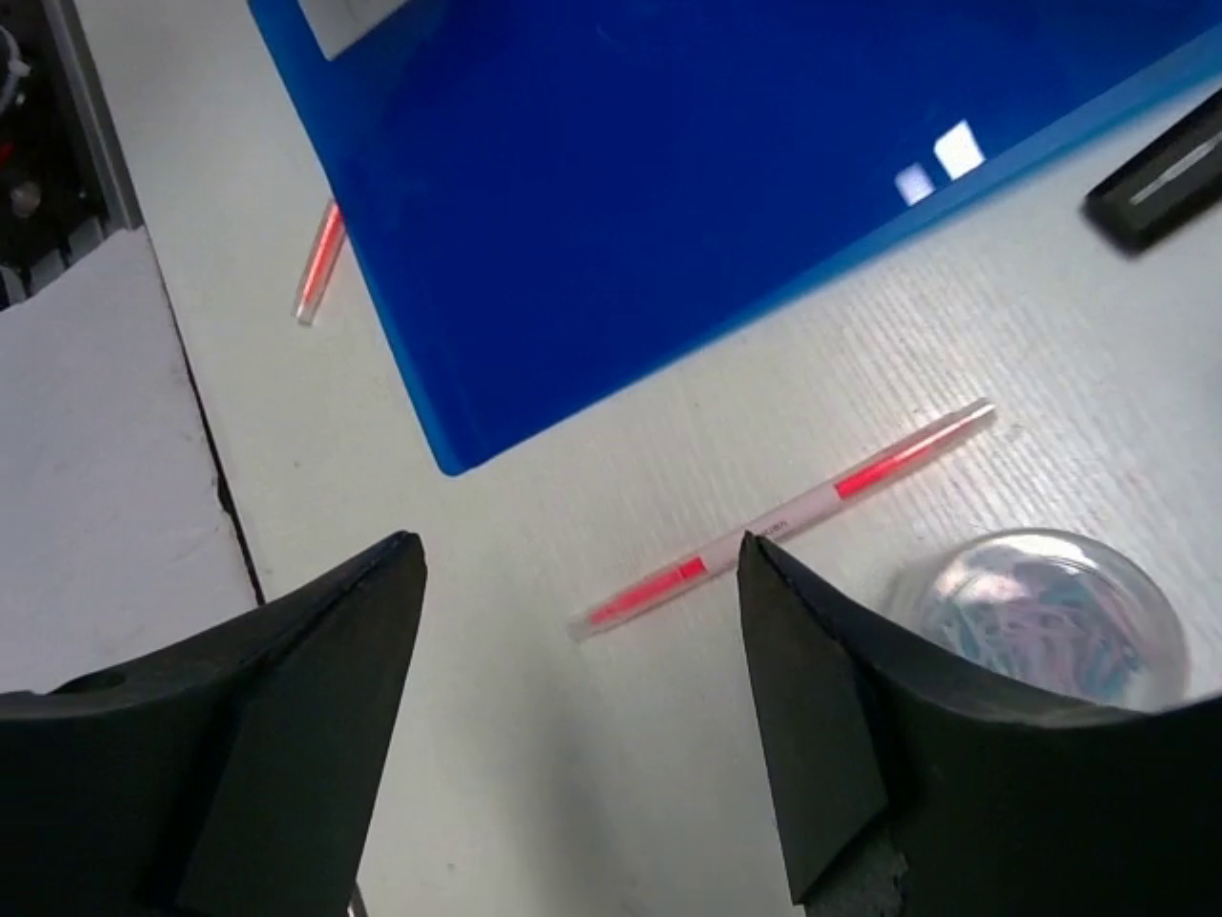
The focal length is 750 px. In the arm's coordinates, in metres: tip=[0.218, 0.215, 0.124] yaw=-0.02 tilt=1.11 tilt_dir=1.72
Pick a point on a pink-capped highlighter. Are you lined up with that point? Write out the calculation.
Pink-capped highlighter: at (944, 434)
Going straight down, the gripper lands at: (695, 578)
Error right in the image ≈ 0.079 m
Error up in the image ≈ 0.044 m
Image right, in the arm's axes = (cos(yaw), sin(yaw)) = (cos(-0.02), sin(-0.02)) = (1.000, -0.020)
Image up, in the arm's axes = (-sin(yaw), cos(yaw)) = (0.020, 1.000)
Move = error right · image right + error up · image up = 0.079 · (1.000, -0.020) + 0.044 · (0.020, 1.000) = (0.080, 0.042) m
New position = tip + move = (0.218, 0.215) + (0.080, 0.042) = (0.298, 0.257) m
Length of the move = √(0.080² + 0.042²) = 0.090 m
Lined up (within 0.02 m)? 0.090 ≥ 0.02, so no
